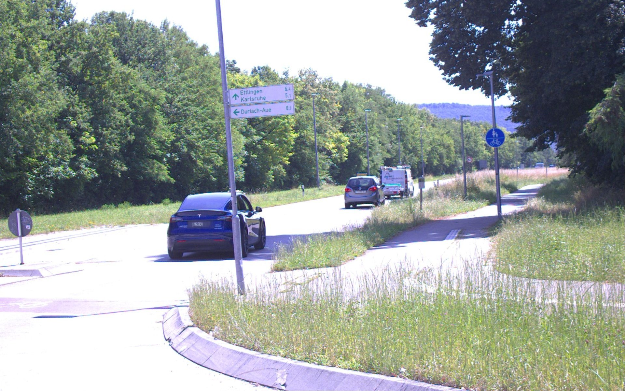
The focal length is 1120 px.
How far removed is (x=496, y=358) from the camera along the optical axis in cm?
714

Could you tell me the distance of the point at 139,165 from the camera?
7928 cm

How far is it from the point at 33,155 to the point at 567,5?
3723 centimetres

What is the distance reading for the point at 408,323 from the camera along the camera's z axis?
938 centimetres

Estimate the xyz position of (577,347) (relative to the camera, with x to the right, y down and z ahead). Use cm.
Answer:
(193, 112, 805)

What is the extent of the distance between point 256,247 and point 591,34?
1336 centimetres

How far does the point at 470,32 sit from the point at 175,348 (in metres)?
26.3

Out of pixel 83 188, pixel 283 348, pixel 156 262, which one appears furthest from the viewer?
pixel 83 188

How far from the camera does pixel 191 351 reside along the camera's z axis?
1076 cm

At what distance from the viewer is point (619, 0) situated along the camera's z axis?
3846 centimetres

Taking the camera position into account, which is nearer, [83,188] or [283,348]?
[283,348]

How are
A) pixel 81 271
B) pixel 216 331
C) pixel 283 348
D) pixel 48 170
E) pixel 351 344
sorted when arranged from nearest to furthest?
1. pixel 351 344
2. pixel 283 348
3. pixel 216 331
4. pixel 81 271
5. pixel 48 170

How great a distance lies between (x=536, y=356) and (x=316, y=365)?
6.35 ft

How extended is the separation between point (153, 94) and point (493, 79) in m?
44.3

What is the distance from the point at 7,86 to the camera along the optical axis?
58.4 meters

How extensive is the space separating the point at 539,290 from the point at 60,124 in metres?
53.8

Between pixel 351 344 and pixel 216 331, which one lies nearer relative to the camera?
pixel 351 344

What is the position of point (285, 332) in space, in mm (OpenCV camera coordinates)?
(-211, 1208, 9649)

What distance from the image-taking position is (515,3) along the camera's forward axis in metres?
37.9

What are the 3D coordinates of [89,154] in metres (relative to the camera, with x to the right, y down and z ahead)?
(-14.00, -2.35, 70.62)

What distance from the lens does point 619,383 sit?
6314mm

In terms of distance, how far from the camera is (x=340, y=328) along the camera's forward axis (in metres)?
9.40

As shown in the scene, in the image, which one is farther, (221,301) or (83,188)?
(83,188)
